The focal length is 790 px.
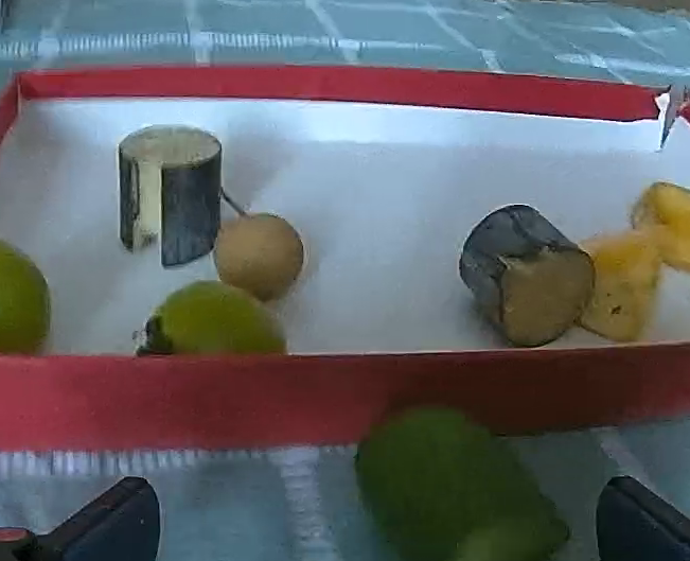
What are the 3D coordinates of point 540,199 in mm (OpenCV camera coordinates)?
(82, -34, 327)

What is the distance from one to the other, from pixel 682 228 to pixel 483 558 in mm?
190

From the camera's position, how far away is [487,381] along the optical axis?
0.642 feet

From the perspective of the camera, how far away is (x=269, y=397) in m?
0.187

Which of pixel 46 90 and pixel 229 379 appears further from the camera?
pixel 46 90

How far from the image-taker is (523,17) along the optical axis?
614 millimetres

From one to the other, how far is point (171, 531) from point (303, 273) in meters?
0.110

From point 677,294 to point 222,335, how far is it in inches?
7.04

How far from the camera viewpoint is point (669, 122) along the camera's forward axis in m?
0.379

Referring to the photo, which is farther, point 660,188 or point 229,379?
point 660,188

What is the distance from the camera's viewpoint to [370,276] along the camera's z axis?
10.55 inches

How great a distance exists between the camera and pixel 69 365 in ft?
0.564

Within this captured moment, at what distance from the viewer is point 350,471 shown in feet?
0.646

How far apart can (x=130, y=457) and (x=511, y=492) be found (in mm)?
96

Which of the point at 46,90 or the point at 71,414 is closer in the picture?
the point at 71,414

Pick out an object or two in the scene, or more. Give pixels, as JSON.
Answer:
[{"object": "red box", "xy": [387, 404]}]

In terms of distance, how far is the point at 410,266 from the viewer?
0.274m

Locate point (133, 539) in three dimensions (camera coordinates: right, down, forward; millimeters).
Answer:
(-35, 42, 121)
